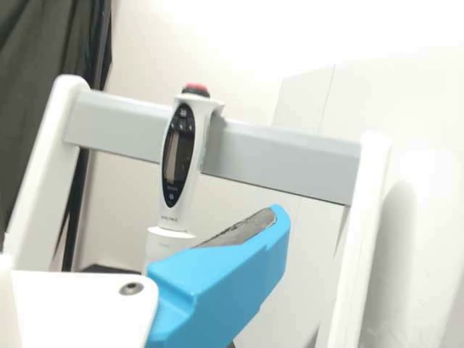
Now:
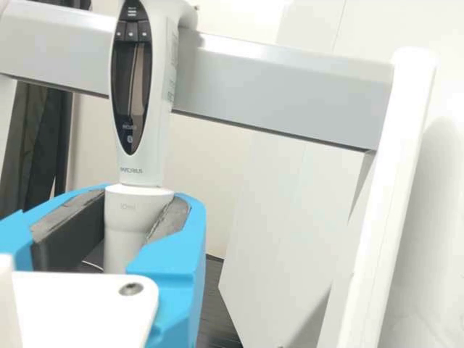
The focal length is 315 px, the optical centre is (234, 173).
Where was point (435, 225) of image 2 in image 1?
[399, 262]
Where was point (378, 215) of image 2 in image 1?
[352, 253]
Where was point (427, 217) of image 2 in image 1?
[394, 256]
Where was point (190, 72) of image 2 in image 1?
[216, 146]
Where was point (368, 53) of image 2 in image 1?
[348, 127]
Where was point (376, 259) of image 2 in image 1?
[352, 286]
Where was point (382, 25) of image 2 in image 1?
[358, 107]
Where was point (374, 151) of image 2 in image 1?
[349, 205]
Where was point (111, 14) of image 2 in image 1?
[130, 72]
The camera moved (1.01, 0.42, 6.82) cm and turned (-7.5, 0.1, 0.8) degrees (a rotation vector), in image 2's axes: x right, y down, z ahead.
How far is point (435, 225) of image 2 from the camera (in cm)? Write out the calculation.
In image 1: (399, 262)
Lens distortion: small
Without the rotation = (399, 262) rotated by (7.5, -0.1, -0.8) degrees = (395, 217)
Shift in x = 395 - 435 = -40 px
Pixels from centre = 395 - 234 = 161 px
Depth = (focal length × move right - pixels from centre × move ahead) / shift = (315 × 1.01 - 161 × 6.82) / (-40) = (318.15 - 1098.02) / (-40) = -779.87 / (-40) = 19.5 cm
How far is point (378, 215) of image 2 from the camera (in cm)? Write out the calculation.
In image 1: (352, 253)
Lens distortion: small
Without the rotation = (352, 253) rotated by (7.5, -0.1, -0.8) degrees = (349, 209)
Shift in x = 349 - 378 = -29 px
Pixels from centre = 349 - 234 = 115 px
Depth = (focal length × move right - pixels from centre × move ahead) / shift = (315 × 1.01 - 115 × 6.82) / (-29) = (318.15 - 784.3) / (-29) = -466.15 / (-29) = 16.1 cm
